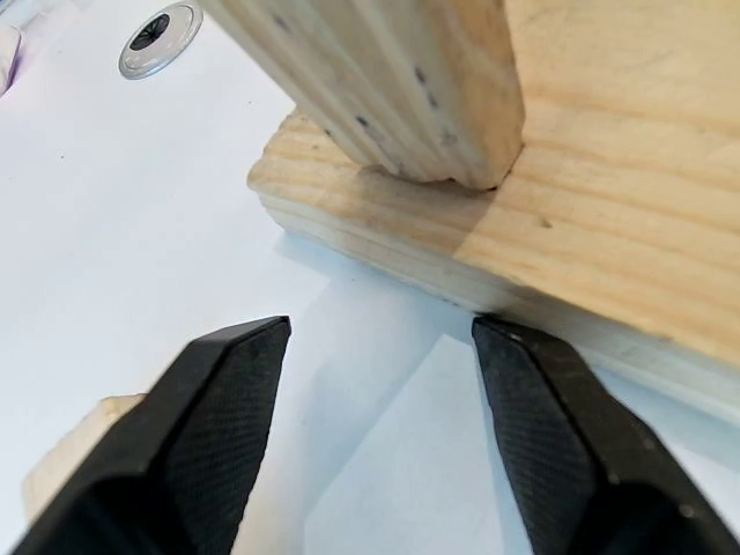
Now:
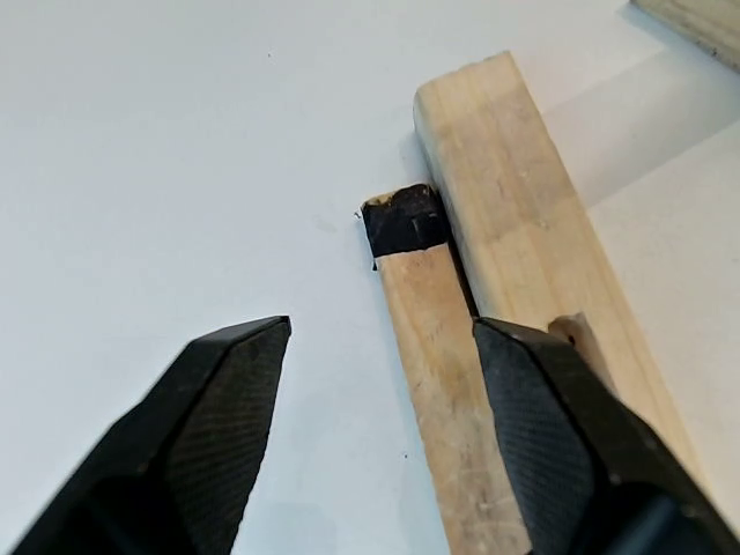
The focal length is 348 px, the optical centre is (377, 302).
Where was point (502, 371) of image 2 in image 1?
on the gripper
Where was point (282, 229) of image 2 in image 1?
out of view
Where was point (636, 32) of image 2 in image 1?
[299, 264]
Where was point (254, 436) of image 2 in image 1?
on the gripper
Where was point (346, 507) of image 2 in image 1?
out of view
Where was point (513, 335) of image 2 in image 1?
on the gripper
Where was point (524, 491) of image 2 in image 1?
on the gripper
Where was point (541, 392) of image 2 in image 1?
on the gripper
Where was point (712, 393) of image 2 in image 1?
out of view
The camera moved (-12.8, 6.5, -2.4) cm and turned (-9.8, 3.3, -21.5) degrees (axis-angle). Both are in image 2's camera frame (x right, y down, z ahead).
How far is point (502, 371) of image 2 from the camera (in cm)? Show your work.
Match in image 1: it moves with the camera, so can't triangulate
Estimated depth ~ 7.9 cm
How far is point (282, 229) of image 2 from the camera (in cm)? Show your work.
Match in image 1: out of view, so can't triangulate
Estimated depth ~ 13.7 cm
